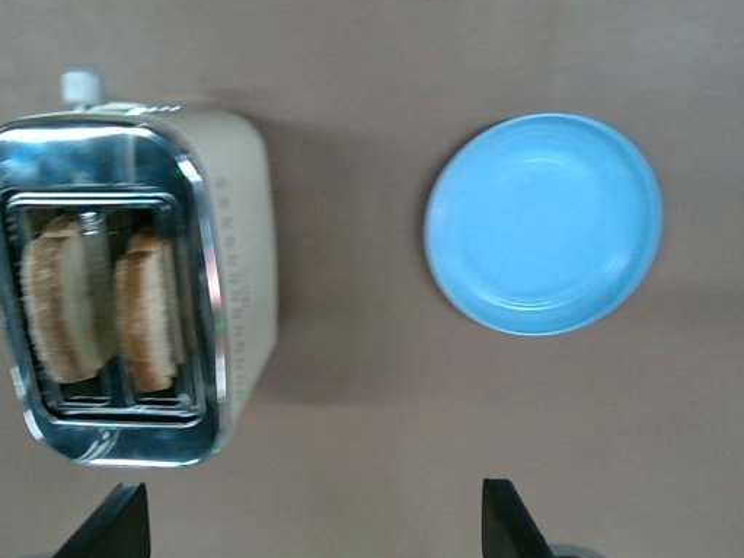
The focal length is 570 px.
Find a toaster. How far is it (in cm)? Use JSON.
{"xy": [79, 188], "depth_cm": 34.2}
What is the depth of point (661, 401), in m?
0.560
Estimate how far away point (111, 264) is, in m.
0.366
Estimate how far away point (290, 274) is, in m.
0.546
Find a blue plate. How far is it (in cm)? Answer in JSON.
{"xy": [542, 228], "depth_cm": 50.7}
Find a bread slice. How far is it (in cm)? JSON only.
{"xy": [56, 295], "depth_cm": 32.3}
